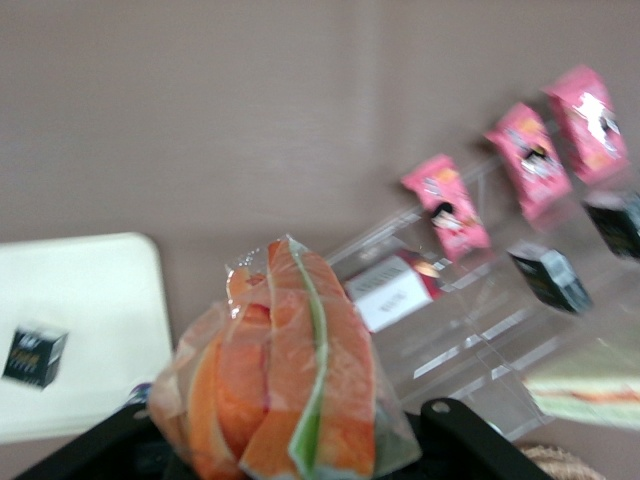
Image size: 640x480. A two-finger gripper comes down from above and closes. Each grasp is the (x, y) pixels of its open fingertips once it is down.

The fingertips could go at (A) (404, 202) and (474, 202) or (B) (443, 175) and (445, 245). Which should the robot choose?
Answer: A

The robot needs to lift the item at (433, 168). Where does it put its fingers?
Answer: [[417, 221], [469, 194]]

